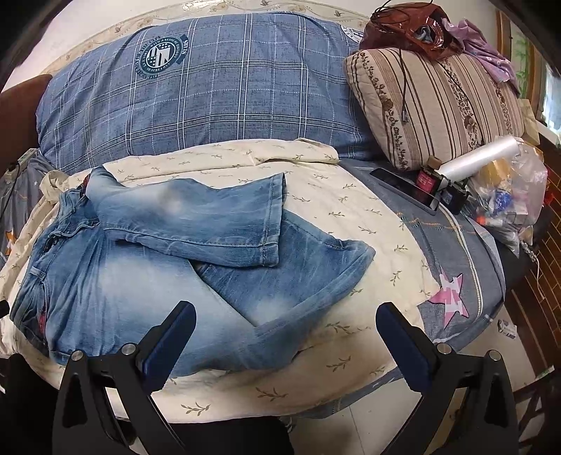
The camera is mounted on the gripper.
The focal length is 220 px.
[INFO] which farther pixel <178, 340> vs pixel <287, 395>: pixel <287, 395>
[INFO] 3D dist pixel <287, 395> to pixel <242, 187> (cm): 26.1
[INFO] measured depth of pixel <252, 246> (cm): 20.8
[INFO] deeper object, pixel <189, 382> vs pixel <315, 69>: pixel <315, 69>
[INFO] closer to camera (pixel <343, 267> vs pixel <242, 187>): pixel <343, 267>
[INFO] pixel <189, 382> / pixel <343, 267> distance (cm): 18.0
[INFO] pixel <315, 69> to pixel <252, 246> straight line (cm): 51.5
